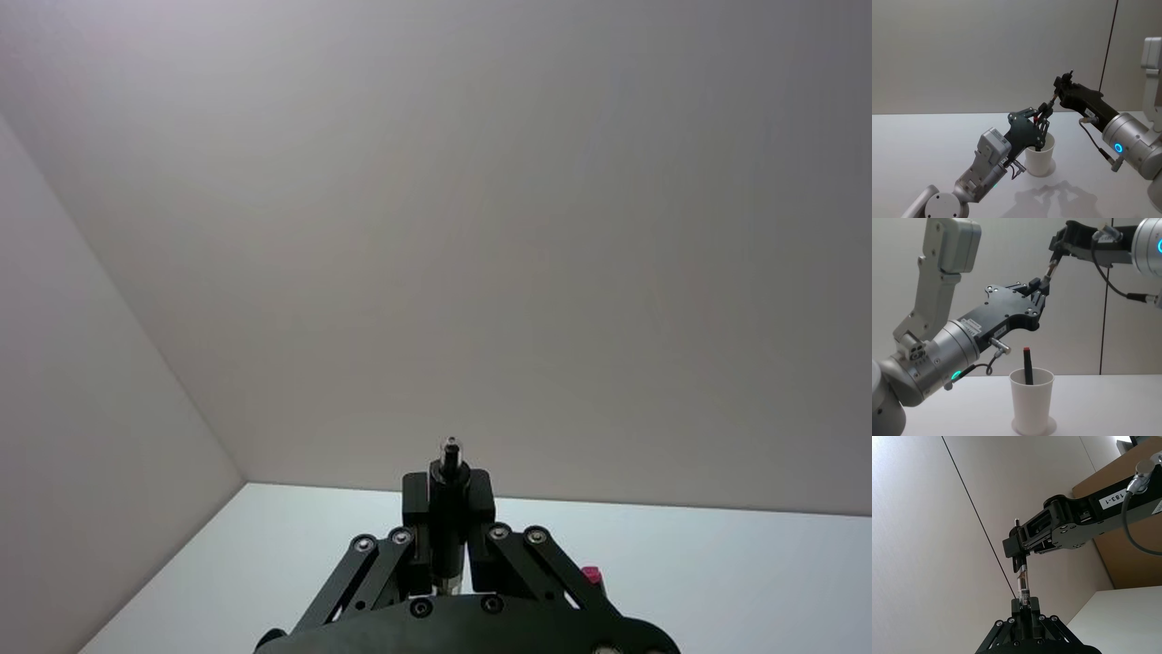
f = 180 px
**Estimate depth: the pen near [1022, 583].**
~17.7cm.

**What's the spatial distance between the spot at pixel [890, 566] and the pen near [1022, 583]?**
~38.3cm.

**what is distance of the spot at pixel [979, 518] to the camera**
~58.2cm.

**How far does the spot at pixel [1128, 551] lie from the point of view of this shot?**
~80.7cm.

